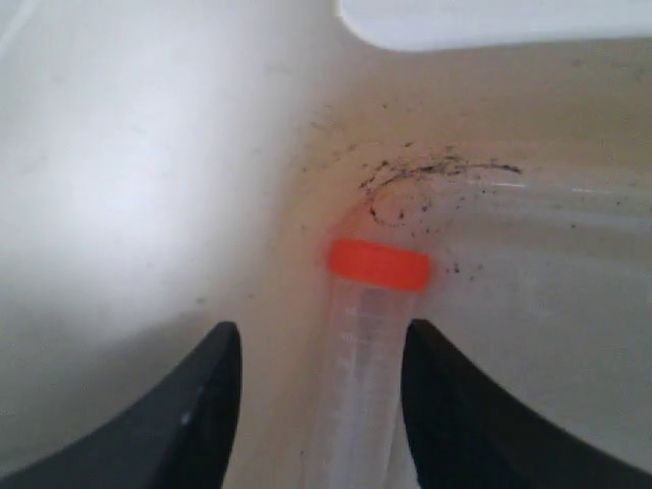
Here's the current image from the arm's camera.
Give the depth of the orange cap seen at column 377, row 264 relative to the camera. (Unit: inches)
About 6.4 in from the camera.

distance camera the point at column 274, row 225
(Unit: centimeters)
Maybe 15.3 cm.

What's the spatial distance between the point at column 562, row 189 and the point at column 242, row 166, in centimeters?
Around 9.5 cm, point to point.

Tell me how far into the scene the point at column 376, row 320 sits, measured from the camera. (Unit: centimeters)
17.6 cm or so.

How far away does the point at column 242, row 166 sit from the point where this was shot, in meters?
Around 0.132 m.

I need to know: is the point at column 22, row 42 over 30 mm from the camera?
Yep.

